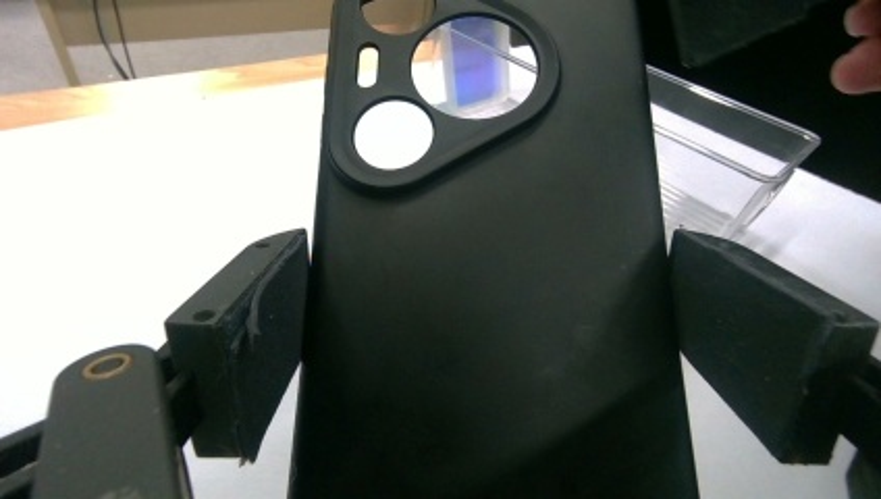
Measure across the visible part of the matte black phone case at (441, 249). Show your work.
Physical span ≈ 7.4 cm
Opposite edges: (314, 249), (663, 249)
Span in the image = 663 - 314 = 349 px
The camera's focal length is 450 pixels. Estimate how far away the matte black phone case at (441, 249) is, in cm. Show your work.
Depth = focal length × physical span / span in the image = 450 × 7.4 / 349 = 9.5 cm
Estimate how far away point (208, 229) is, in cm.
24.2
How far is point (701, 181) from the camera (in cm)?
26.3
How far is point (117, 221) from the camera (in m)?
0.237
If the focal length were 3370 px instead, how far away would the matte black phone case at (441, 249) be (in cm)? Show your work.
Depth = focal length × physical span / span in the image = 3370 × 7.4 / 349 = 71.5 cm
